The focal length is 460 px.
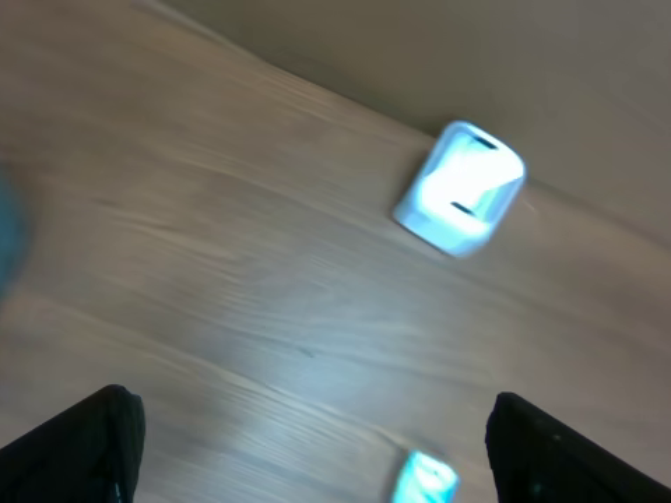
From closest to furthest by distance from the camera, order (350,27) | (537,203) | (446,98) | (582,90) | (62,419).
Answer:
(62,419) < (582,90) < (350,27) < (446,98) < (537,203)

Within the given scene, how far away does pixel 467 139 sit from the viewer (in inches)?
20.62

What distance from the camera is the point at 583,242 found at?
24.88 inches

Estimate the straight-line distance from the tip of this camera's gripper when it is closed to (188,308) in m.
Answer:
0.42

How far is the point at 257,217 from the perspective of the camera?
20.96 inches

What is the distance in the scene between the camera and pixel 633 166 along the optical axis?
0.56 m

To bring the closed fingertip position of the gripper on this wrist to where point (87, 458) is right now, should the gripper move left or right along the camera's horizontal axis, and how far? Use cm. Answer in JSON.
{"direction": "left", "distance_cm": 3.7}

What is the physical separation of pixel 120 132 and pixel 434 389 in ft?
1.55

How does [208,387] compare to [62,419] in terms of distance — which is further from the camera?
[208,387]

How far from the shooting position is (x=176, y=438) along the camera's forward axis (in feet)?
1.47

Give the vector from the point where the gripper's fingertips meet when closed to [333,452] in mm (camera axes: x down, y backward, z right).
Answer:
(178, -385, 3)

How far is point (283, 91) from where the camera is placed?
58.8 centimetres

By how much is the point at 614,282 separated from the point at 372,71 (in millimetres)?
427

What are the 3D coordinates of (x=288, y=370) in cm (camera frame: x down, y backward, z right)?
(13.0, -49.2, -5.1)

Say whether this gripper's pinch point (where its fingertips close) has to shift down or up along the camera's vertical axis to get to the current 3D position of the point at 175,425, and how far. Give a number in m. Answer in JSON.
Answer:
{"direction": "down", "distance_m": 0.142}

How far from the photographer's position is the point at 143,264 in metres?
0.49

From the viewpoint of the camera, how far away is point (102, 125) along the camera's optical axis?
51.9 cm

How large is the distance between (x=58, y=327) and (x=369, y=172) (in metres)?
0.40

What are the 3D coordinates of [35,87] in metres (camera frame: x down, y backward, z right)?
(-0.193, -0.512, -0.353)

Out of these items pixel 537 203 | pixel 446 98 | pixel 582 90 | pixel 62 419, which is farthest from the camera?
pixel 537 203

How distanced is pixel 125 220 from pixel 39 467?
478 mm

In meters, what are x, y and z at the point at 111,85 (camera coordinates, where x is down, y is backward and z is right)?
(-0.201, -0.535, -0.272)

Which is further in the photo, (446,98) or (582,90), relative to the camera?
(446,98)

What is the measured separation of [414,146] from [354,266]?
0.19m

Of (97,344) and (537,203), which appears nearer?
(97,344)

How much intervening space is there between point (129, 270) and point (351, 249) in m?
0.25

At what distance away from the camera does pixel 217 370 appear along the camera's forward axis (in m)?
0.47
